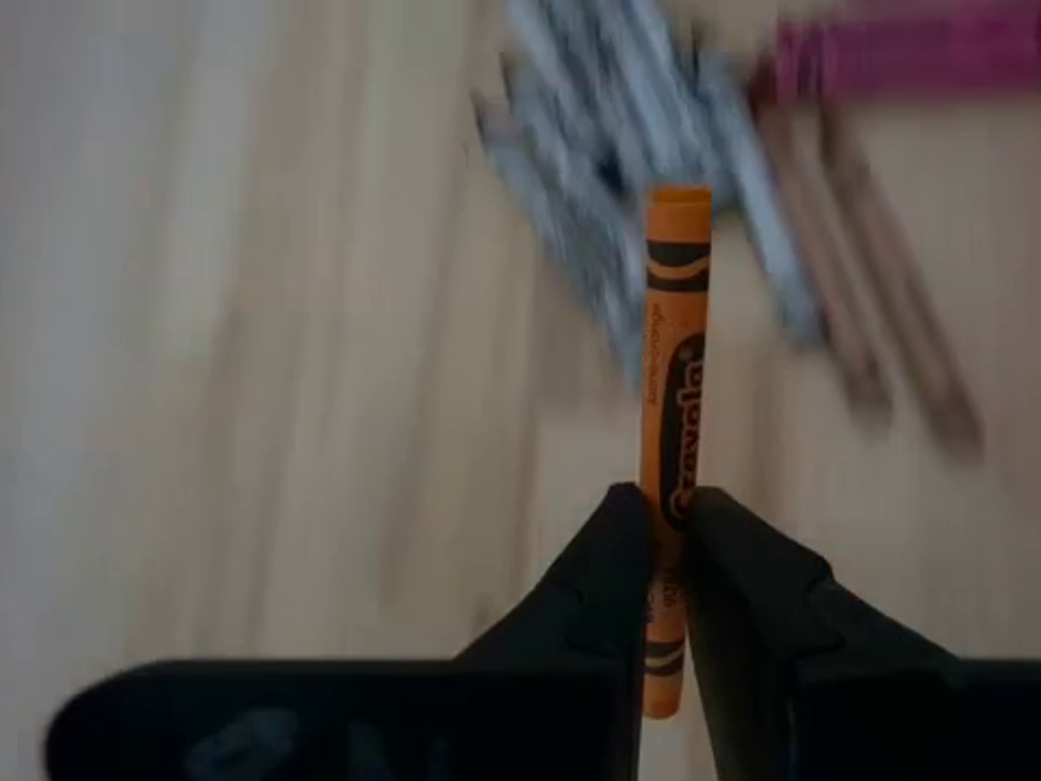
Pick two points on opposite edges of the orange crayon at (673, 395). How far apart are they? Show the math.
Physical span ≈ 7.8 cm
Endpoints: (663, 719), (680, 188)
Span in pixels = √((680 - 663)² + (719 - 188)²) = 531 px
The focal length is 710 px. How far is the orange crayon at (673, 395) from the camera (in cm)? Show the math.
Distance from the camera = focal length · physical span / span in pixels = 710 · 7.8 / 531 = 10.4 cm
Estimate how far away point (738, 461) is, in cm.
17.4
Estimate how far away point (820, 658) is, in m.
0.06
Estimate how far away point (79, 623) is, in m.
0.19
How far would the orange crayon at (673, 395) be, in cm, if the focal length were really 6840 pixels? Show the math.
Distance from the camera = focal length · physical span / span in pixels = 6840 · 7.8 / 531 = 100.5 cm
